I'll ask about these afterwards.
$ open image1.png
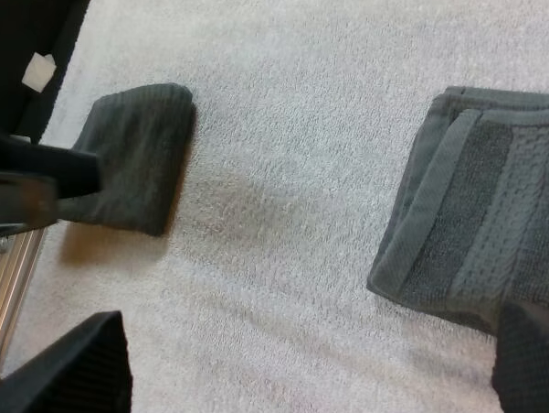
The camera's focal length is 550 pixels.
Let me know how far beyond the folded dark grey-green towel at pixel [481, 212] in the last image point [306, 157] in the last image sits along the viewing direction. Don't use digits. Twelve centimetres.
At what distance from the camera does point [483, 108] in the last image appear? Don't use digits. Thirty-seven centimetres.
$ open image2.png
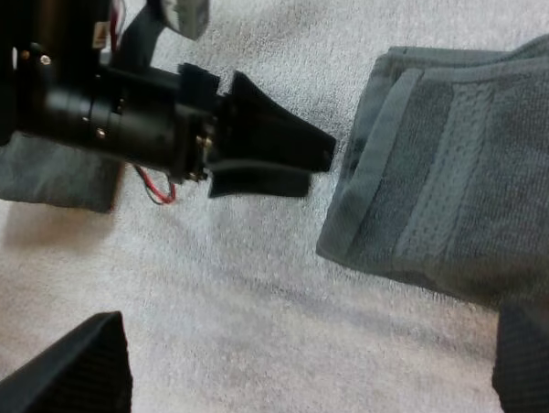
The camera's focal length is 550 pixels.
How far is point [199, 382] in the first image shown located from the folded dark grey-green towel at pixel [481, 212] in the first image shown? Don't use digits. Twenty-five centimetres.
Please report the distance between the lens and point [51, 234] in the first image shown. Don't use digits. Sixty-two centimetres.
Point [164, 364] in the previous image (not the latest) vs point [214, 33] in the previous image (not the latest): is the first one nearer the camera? Yep.
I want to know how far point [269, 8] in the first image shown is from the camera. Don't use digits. Fifty-six centimetres.
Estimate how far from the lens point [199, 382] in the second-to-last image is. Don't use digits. Forty-five centimetres.
